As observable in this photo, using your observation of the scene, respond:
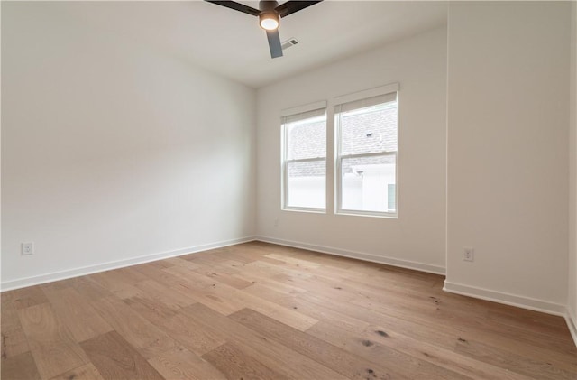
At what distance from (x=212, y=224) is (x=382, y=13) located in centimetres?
350

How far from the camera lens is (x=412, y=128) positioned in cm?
306

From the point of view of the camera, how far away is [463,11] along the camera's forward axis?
7.60ft

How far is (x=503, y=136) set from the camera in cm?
216

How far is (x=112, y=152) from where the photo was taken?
3.08 meters

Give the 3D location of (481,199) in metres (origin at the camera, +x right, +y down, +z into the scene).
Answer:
(1.67, 0.09, 2.26)

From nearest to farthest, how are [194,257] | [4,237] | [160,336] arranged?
[160,336], [4,237], [194,257]

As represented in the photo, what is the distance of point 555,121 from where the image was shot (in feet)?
6.52

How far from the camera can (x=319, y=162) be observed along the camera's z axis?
4.02 meters

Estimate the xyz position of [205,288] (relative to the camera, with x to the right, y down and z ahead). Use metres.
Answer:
(-0.79, 0.93, 2.47)

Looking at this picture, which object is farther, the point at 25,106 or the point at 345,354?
the point at 25,106

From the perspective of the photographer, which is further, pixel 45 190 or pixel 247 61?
pixel 247 61

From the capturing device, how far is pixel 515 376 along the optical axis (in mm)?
1310

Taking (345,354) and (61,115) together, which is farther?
(61,115)

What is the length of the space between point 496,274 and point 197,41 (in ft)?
12.9

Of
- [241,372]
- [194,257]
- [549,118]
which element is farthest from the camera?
[194,257]

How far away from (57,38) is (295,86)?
2.90 m

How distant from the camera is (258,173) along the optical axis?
15.7ft

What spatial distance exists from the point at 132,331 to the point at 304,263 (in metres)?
2.00

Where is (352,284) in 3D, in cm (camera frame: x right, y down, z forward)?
(62, 93, 256)

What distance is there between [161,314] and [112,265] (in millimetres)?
1570

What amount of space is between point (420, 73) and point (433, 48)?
0.90 ft

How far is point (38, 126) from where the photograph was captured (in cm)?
260
